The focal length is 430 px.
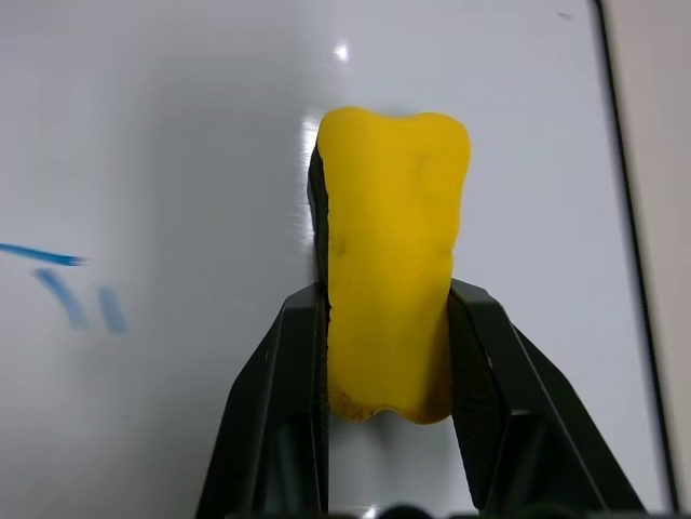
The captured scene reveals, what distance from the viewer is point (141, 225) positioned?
0.107m

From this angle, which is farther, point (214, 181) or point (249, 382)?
point (214, 181)

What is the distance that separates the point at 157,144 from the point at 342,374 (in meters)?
0.076

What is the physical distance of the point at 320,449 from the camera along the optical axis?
0.065 metres

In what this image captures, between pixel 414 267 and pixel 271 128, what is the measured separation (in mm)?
57

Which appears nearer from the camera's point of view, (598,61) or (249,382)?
(249,382)

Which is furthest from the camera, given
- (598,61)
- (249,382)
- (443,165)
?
(598,61)

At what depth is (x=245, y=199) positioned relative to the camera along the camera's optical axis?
11.2cm

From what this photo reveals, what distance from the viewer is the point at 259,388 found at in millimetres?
67

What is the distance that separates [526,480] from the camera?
0.213 ft

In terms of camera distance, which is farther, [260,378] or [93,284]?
[93,284]

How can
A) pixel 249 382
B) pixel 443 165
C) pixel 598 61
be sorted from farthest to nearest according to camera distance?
1. pixel 598 61
2. pixel 443 165
3. pixel 249 382

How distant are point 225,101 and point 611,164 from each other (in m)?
0.120

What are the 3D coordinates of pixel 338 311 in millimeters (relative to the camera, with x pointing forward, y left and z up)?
(85, 0, -11)

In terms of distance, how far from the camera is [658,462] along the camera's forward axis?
0.126m

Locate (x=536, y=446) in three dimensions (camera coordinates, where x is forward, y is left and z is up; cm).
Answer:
(6.3, -2.9, -2.8)

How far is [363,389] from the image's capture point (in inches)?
3.27

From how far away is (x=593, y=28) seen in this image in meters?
0.139

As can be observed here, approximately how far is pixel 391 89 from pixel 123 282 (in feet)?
0.294

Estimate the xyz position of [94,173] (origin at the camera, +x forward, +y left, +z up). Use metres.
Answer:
(0.106, 0.062, 0.022)

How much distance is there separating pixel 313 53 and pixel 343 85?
0.012 metres

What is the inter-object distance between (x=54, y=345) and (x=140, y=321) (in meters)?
0.020

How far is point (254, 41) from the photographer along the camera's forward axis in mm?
117
